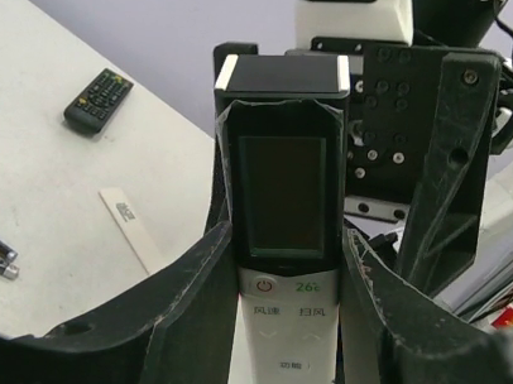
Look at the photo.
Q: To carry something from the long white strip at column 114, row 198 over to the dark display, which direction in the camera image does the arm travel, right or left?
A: Right.
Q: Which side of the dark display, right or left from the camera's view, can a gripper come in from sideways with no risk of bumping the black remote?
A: Right.
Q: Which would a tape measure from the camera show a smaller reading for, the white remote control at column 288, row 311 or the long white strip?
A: The white remote control.
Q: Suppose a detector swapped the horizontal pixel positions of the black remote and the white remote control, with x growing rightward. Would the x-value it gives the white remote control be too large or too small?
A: Too small.
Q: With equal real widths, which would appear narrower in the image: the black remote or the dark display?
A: The black remote.
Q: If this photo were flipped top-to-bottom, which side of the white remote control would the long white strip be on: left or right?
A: Left.
